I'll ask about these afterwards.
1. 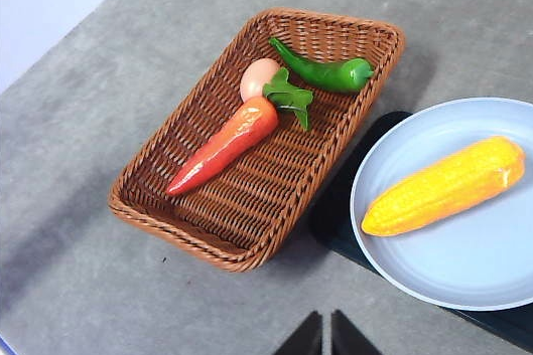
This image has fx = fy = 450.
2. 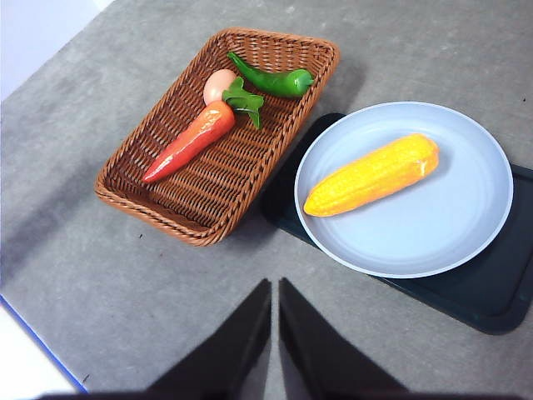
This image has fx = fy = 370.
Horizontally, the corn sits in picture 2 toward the right.
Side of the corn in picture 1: right.
